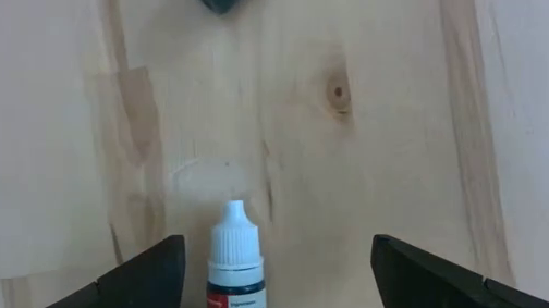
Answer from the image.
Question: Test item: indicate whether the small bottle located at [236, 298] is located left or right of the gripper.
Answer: left

